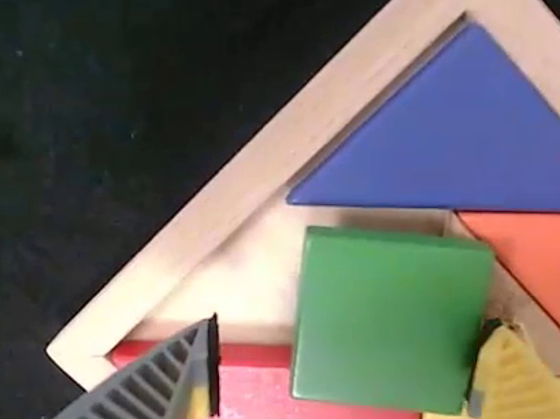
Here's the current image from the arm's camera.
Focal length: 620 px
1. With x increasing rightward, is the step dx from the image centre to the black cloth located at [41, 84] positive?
no
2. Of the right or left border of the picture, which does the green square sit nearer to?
right
